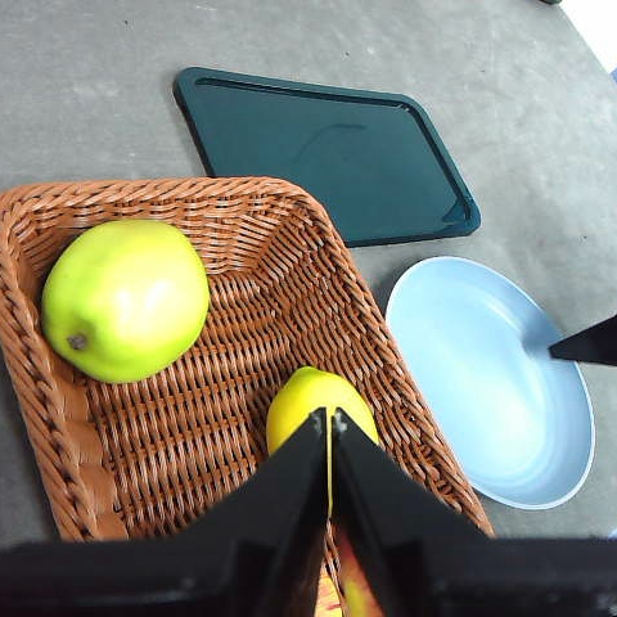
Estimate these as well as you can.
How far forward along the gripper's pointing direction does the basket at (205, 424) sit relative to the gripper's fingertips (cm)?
The basket at (205, 424) is 16.0 cm ahead.
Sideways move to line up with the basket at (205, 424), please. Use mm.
Maybe 68 mm to the left.
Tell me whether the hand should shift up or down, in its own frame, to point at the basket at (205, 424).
Move the gripper down.
